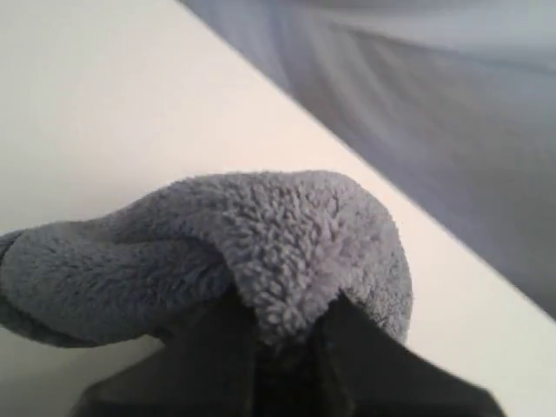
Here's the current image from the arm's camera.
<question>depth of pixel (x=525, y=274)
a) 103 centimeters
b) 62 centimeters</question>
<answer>a</answer>
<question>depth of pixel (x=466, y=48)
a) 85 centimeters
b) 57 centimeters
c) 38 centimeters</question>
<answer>a</answer>
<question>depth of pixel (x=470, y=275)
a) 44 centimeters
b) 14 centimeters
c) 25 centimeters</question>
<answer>a</answer>
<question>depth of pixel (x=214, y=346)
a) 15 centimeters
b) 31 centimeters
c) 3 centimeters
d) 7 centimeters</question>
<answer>d</answer>
